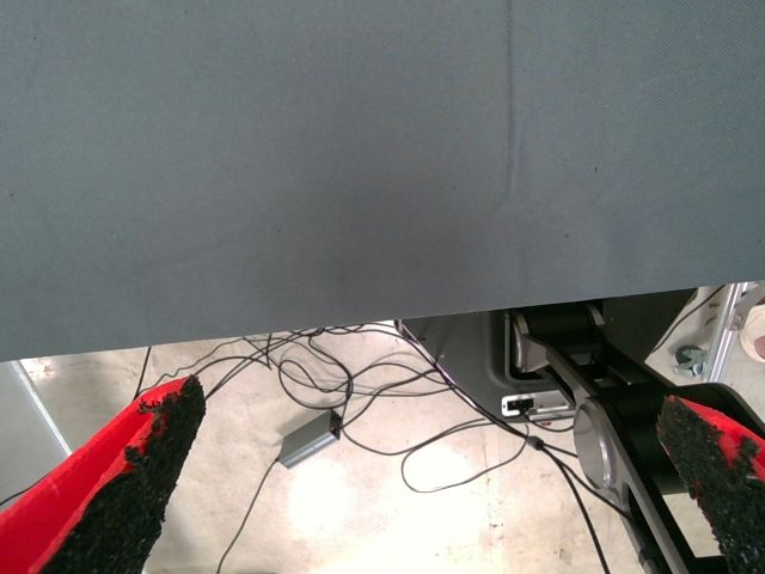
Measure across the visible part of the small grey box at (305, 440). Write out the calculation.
Real size ~ 21.5 cm
Edges: (280, 456), (341, 420)
Apparent size = sqrt((341 - 280)**2 + (456 - 420)**2) = 71 px
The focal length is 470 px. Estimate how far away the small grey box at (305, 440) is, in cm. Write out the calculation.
Distance from the camera = focal length * real size / apparent size = 470 * 21.5 / 71 = 142.3 cm
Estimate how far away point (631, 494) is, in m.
0.505
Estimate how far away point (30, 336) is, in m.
0.275
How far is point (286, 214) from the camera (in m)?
0.247
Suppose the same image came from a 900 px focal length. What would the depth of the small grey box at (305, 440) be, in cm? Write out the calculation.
Distance from the camera = focal length * real size / apparent size = 900 * 21.5 / 71 = 272.5 cm
